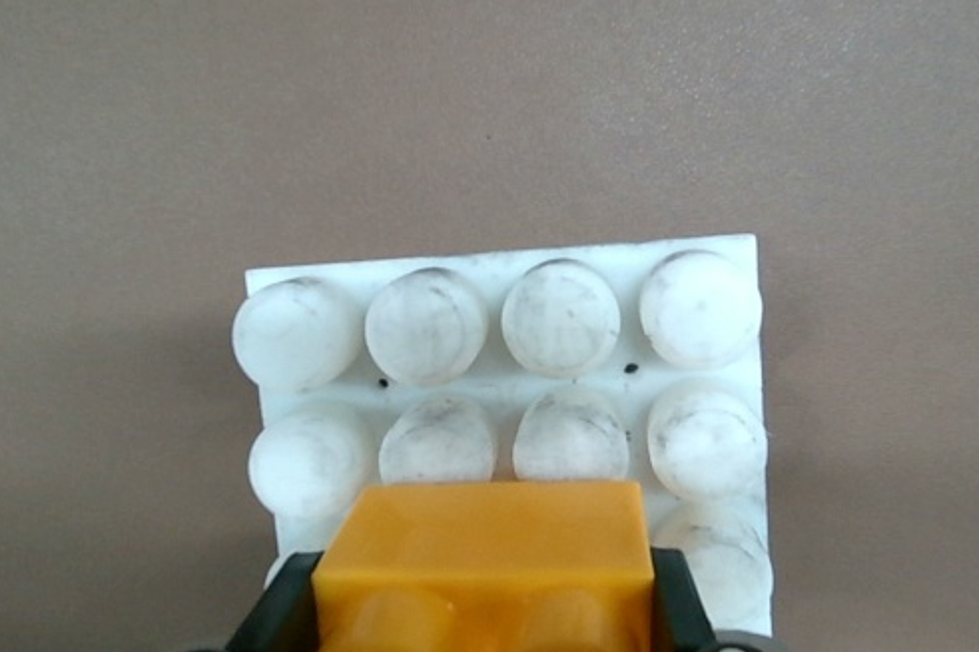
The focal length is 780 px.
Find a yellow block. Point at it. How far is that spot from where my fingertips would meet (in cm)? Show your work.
Where the fingertips would meet: pixel (488, 583), depth ≈ 16.4 cm
Yellow block: pixel (475, 597), depth ≈ 13.4 cm
Ahead = object depth - fingertip depth = 13.4 - 16.4 = -3.0 cm
Right of the fingertips ≈ 0.0 cm
Down from the fingertips ≈ -0.9 cm
Distance = √(ahead² + right² + down²) = √((-3.0)² + 0.0² + (-0.9)²) = 3.1 cm
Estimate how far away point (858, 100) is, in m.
0.186
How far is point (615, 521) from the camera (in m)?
0.150
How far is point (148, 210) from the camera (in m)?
0.200
